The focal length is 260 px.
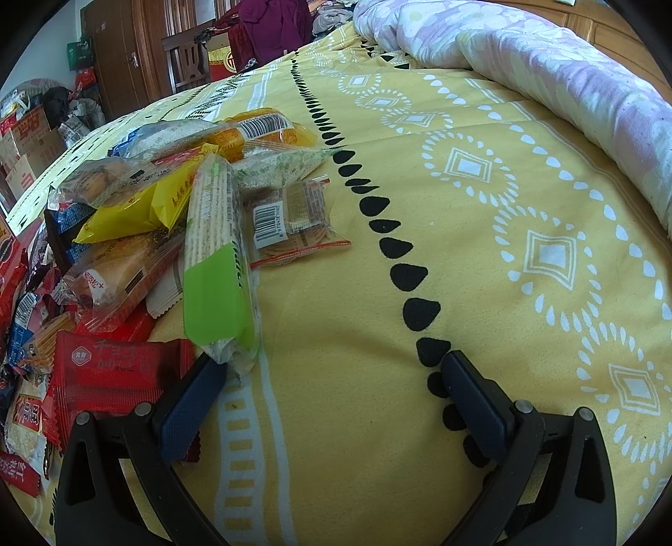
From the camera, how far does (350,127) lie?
0.769ft

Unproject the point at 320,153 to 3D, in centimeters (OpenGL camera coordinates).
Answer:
(-1.2, 10.1, -18.8)

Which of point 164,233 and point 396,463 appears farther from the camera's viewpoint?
point 164,233

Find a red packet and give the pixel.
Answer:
(109, 369)

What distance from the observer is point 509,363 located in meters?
0.086

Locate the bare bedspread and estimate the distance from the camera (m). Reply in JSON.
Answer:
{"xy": [420, 210], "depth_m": 0.146}

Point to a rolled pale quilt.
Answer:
[567, 71]

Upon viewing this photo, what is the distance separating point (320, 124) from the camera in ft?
0.814

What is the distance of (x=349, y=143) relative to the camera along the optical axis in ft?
0.691

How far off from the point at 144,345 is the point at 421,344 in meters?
0.118

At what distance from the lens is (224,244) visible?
0.305 feet

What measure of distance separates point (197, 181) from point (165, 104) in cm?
83.0

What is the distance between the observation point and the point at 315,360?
97 mm

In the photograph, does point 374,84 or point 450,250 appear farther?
point 374,84

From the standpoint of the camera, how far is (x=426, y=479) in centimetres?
6.6

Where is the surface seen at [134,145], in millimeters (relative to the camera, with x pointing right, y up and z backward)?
(-139, 93, -119)

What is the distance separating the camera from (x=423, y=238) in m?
0.132

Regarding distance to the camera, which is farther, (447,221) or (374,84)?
(374,84)

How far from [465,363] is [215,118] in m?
0.444

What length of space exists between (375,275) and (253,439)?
0.089 m
